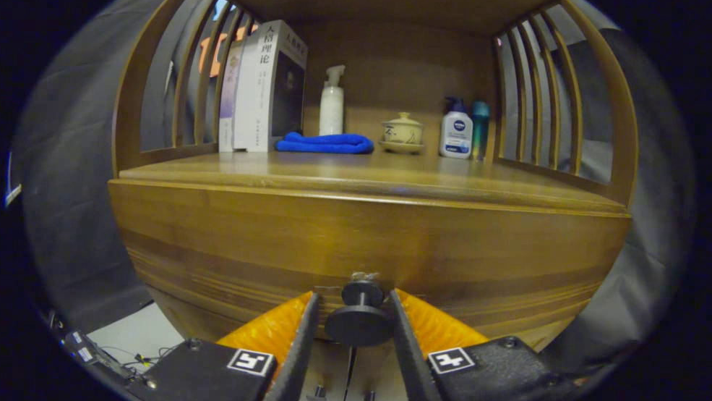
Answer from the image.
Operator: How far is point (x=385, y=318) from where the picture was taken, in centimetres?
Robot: 10.3
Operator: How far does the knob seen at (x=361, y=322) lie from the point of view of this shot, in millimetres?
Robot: 104
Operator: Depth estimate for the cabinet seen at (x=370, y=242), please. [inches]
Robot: 5.1
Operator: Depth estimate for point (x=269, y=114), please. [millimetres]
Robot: 307
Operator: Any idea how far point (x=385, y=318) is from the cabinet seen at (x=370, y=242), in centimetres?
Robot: 4.9
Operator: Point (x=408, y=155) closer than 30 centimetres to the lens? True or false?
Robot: False
